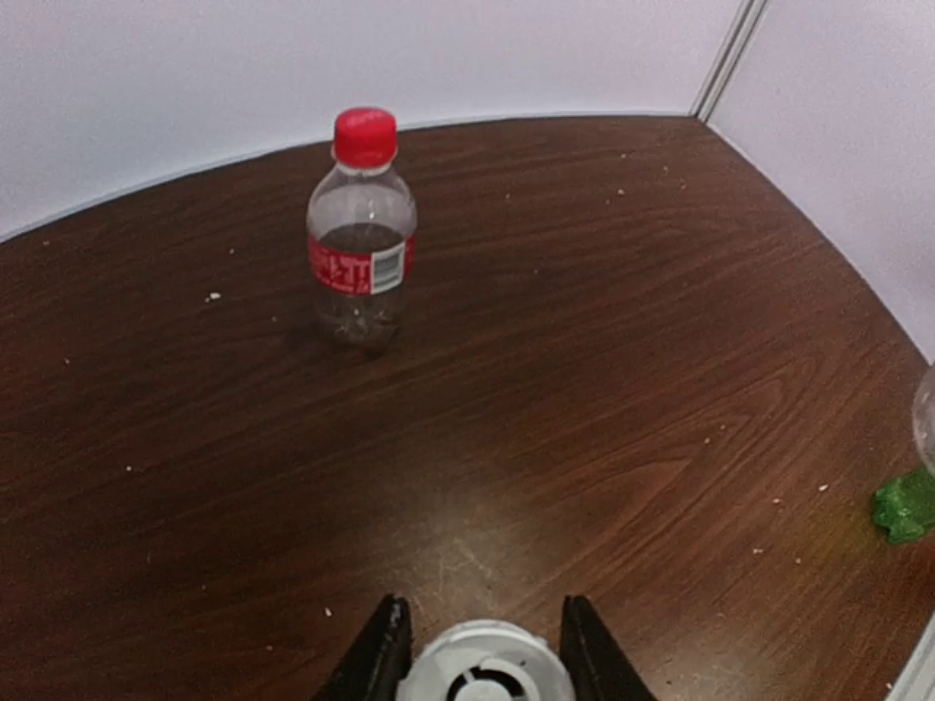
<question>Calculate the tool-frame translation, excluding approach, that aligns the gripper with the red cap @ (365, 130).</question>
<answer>Go 5.5 cm left and 10.1 cm up.</answer>
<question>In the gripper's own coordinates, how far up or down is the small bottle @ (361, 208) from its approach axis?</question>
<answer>Move the gripper 6.2 cm up.</answer>
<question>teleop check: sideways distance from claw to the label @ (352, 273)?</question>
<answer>Around 7.1 cm left.</answer>
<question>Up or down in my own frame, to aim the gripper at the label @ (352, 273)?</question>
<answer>Shift up.</answer>
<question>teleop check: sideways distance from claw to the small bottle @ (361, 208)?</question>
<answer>Around 6.2 cm left.</answer>
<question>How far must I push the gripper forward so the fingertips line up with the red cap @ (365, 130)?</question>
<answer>Looks like 16.6 cm.</answer>
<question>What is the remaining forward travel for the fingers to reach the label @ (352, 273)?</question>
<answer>Approx. 18.7 cm.</answer>
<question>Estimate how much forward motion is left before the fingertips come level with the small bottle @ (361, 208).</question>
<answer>Still 18.0 cm.</answer>
